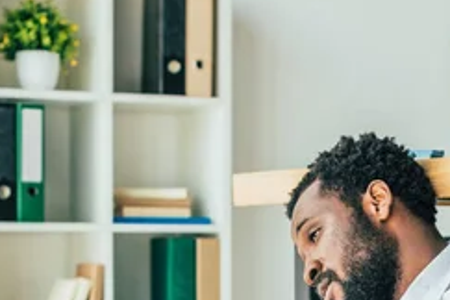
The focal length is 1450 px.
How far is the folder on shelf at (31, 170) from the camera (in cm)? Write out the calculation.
Edge pixels: (30, 104), (29, 221)
Actual size ≈ 36.5 cm
Apparent size = √((30 - 29)² + (221 - 104)²) = 117 px
Distance = focal length × actual size / apparent size = 1450 × 36.5 / 117 = 452.4 cm
